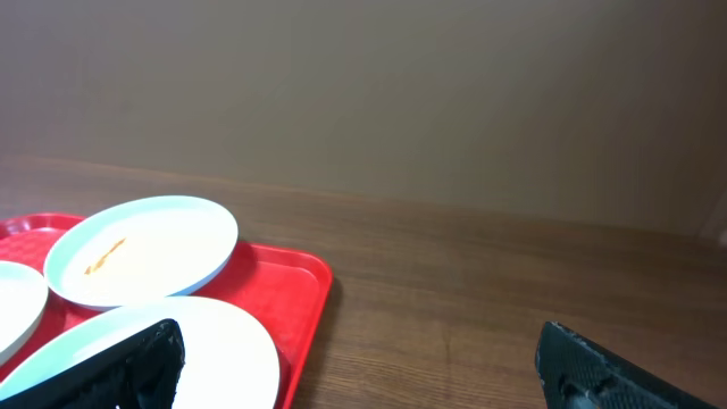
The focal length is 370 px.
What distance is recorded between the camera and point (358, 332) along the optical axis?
1.131 feet

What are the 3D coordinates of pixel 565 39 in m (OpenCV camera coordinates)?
(0.276, -0.220, 0.491)

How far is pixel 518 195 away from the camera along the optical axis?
596mm

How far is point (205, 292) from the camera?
14.62 inches

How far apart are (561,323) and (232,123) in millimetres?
538

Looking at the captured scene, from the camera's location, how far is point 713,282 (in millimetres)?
477

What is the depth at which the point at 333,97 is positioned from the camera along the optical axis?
56.4cm

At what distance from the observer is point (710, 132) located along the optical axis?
0.519 m

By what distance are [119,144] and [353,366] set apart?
1.923ft

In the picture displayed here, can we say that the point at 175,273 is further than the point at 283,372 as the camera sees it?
Yes

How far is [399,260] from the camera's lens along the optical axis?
0.460 metres

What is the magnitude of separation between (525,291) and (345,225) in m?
0.247

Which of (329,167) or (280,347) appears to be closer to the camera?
(280,347)

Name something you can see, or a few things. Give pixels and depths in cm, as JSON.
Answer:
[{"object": "tray", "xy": [298, 278], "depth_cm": 40.5}]

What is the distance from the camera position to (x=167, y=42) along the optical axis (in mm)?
557

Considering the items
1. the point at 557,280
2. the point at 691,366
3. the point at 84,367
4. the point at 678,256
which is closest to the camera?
the point at 84,367

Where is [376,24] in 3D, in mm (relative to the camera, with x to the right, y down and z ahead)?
(23, -249, 513)

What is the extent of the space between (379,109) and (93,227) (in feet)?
1.321
